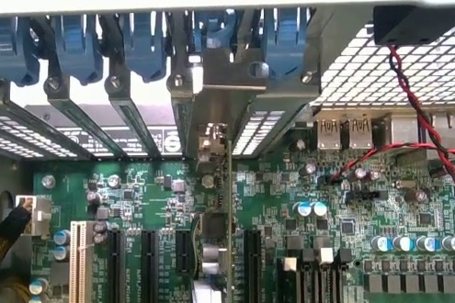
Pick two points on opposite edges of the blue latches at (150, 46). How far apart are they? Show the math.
Real span ≈ 1.1 cm
Edge pixels: (125, 49), (164, 45)
Apparent span = √((164 - 125)² + (49 - 45)²) = 39 px
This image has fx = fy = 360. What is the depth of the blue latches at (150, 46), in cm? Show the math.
Depth = focal length × real span / apparent span = 360 × 1.1 / 39 = 10.2 cm
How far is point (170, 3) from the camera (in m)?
0.075
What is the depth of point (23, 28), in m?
0.106
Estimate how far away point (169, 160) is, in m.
0.225
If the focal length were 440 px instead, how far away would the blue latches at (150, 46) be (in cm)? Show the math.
Depth = focal length × real span / apparent span = 440 × 1.1 / 39 = 12.4 cm
